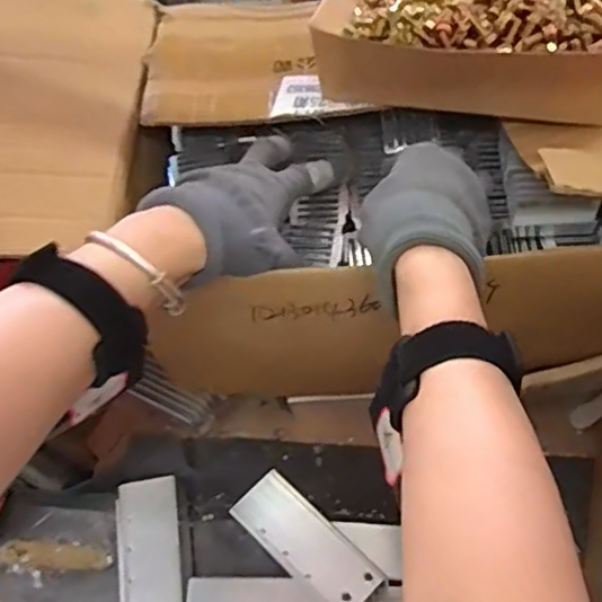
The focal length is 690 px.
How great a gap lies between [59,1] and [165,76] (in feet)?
0.315

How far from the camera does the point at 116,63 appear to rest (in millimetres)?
527

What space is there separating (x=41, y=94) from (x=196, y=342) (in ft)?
0.665

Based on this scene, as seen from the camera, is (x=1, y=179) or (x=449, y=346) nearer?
(x=449, y=346)

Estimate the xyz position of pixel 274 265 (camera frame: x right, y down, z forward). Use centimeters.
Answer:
(-1.5, -2.0, 42.0)

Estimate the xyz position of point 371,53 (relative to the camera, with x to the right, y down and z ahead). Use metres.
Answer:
(0.046, -0.153, 0.443)

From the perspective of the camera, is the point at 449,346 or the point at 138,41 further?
the point at 138,41

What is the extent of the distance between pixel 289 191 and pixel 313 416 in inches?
7.25

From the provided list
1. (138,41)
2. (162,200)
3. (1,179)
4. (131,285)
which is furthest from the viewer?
(138,41)

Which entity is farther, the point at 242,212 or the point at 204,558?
the point at 204,558

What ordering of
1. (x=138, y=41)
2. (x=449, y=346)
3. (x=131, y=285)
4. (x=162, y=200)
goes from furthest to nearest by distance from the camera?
(x=138, y=41) → (x=162, y=200) → (x=131, y=285) → (x=449, y=346)

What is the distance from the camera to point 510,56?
40.3cm

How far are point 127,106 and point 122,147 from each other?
35mm

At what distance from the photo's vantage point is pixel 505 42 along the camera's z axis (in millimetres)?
410

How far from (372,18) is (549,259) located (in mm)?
198

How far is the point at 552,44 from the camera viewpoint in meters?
0.399

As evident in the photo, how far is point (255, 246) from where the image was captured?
0.407 metres

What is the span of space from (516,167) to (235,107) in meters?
0.200

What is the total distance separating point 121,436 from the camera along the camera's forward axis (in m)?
0.550

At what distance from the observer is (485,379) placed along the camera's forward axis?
0.281m

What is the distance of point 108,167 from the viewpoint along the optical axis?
47.8cm

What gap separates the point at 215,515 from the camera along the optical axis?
506 millimetres

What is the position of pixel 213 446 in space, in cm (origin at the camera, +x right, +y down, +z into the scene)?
(-6.6, 11.3, 53.1)
